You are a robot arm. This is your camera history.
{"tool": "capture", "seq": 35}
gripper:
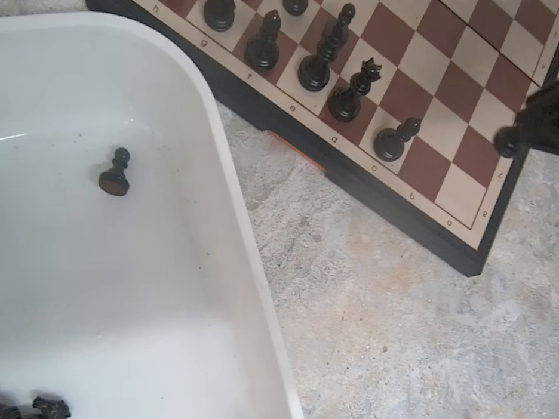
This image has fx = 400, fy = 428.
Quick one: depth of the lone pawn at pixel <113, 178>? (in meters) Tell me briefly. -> Approximately 0.225m.
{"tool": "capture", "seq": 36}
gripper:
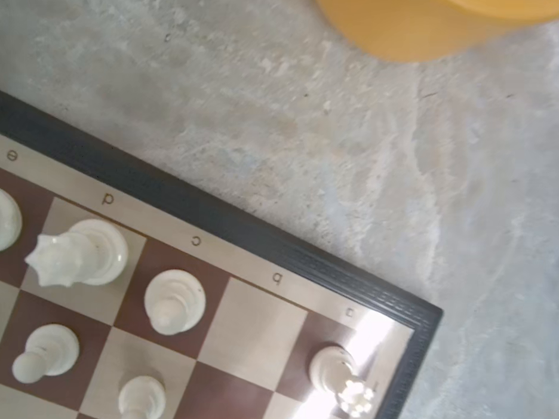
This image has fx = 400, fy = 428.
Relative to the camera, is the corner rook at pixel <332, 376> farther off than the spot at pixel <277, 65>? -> no
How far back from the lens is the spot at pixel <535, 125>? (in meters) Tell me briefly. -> 0.179m from the camera.
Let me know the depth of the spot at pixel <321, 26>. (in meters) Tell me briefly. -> It's roughly 0.166m from the lens.
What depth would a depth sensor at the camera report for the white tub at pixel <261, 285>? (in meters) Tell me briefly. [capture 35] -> About 0.176m.
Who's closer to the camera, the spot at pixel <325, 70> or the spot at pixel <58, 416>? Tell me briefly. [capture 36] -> I'd say the spot at pixel <58, 416>.
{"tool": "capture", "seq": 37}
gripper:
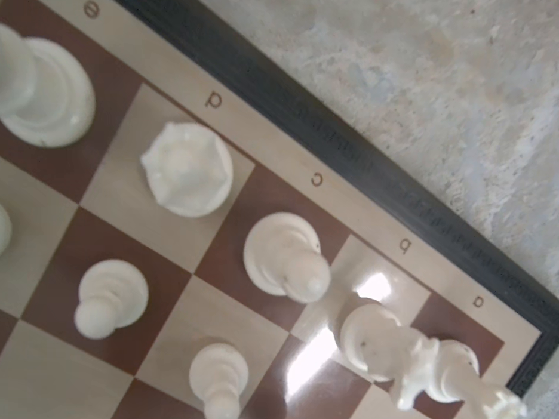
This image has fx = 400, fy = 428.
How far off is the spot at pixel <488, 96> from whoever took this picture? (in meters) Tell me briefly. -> Maybe 0.131m.
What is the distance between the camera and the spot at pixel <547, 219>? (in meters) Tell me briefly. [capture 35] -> Roughly 0.317m from the viewpoint.
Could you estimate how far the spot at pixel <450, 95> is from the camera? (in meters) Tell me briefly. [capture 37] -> Close to 0.129m.
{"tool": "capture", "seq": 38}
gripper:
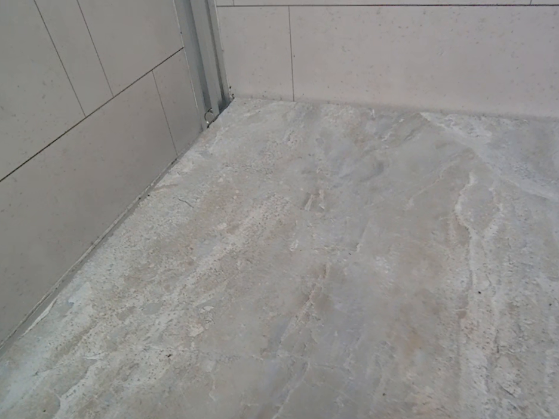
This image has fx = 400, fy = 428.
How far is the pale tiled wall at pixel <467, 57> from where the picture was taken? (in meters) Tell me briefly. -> Somewhere near 0.398m.
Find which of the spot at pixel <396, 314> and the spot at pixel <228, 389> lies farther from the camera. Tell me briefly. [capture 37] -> The farther one is the spot at pixel <396, 314>.
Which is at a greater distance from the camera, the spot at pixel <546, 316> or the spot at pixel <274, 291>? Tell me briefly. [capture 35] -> The spot at pixel <546, 316>.
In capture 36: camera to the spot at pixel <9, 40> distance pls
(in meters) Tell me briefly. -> The camera is 0.148m from the spot at pixel <9, 40>.
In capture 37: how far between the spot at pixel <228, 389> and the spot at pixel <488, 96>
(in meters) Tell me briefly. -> Looks like 0.112m.
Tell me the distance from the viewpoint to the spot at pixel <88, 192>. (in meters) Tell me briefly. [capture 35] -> Roughly 0.229m from the viewpoint.
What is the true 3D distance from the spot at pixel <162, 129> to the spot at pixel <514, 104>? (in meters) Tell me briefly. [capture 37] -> roughly 0.107m
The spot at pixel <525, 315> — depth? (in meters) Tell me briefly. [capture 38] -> About 0.213m from the camera.
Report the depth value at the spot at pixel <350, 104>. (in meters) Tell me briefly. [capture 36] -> I'd say 0.166m.
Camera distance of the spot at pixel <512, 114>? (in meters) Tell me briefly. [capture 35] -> I'd estimate 0.309m.
